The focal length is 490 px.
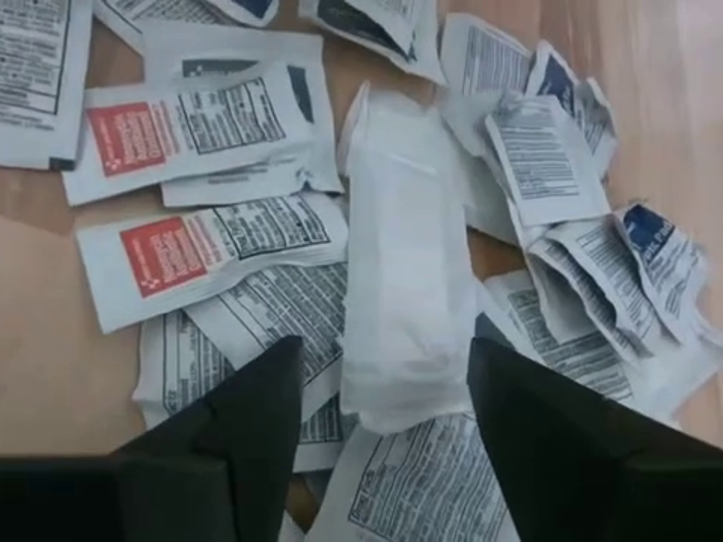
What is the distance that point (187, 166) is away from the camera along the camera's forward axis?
12.0 cm

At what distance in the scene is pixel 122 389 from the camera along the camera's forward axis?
0.337 feet

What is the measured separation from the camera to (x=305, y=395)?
0.110 metres

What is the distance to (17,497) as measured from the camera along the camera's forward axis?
0.114 ft

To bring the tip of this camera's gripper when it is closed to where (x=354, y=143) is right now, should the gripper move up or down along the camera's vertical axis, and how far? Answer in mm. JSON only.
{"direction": "up", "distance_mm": 55}

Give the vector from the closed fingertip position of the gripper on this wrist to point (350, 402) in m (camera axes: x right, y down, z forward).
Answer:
(-0.009, 0.011, 0.001)

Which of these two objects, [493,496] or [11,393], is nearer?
[11,393]

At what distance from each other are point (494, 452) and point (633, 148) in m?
0.169

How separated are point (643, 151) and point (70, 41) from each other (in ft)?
0.699

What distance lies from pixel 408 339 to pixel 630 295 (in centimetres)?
9.2

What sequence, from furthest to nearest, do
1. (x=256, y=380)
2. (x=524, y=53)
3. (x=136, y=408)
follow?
1. (x=524, y=53)
2. (x=136, y=408)
3. (x=256, y=380)

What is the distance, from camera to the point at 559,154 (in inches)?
6.87

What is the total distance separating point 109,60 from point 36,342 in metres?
0.074

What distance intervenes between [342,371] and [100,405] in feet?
0.171

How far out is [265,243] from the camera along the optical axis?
12.0 centimetres

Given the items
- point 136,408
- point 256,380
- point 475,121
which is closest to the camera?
point 256,380

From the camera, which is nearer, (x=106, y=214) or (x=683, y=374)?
(x=106, y=214)

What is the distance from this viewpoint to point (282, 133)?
0.133 meters

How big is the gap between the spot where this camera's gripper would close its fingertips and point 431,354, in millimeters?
12

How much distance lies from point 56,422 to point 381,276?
77 millimetres

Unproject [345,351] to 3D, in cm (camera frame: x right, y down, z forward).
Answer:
(-0.4, 1.9, 11.3)

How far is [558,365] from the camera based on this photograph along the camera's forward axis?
0.143 metres

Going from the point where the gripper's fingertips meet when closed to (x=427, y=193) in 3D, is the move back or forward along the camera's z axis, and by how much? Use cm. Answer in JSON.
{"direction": "forward", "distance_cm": 2.9}

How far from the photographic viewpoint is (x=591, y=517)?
0.065 metres

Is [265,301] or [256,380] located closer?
[256,380]

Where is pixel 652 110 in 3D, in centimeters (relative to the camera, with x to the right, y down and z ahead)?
(13.1, -7.2, 22.4)

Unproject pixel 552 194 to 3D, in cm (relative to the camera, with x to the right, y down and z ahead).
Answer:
(6.3, -2.5, 16.6)
